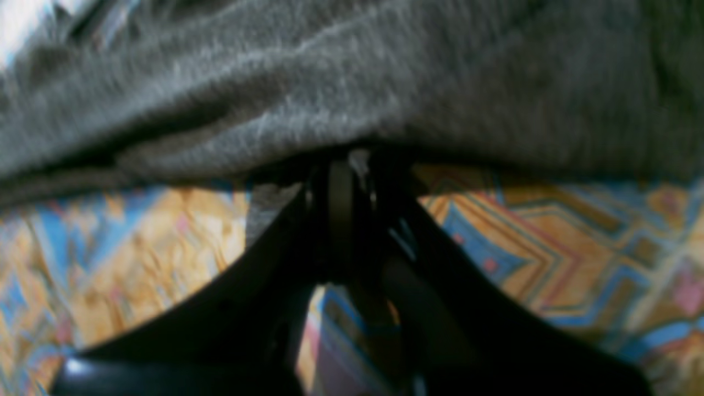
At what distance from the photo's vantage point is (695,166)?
0.270ft

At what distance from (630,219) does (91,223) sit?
0.711 ft

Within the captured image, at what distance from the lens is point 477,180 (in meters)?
0.100

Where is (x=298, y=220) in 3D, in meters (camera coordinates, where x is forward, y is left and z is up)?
(0.081, 0.014, -0.006)

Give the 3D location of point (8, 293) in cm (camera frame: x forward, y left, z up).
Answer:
(15.3, 17.9, -5.0)

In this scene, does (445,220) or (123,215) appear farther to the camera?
(123,215)

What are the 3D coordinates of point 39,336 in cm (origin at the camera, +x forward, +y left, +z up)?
(14.0, 14.8, -6.5)

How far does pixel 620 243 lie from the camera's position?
3.39 inches

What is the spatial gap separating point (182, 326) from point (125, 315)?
0.109 m

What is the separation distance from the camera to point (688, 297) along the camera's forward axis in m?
0.078

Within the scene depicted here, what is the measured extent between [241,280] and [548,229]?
0.089 metres

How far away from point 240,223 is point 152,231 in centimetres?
5.1

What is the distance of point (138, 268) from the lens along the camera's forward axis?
13.3 cm

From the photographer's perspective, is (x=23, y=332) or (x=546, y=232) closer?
(x=546, y=232)

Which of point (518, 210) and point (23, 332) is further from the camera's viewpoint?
point (23, 332)

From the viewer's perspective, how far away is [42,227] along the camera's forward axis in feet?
0.515

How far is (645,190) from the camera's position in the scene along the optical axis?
86mm

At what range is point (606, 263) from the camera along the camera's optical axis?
3.38 inches

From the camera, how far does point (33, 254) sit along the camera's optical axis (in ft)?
0.509

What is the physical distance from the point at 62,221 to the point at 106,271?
0.141ft

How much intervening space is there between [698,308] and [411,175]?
0.084 m
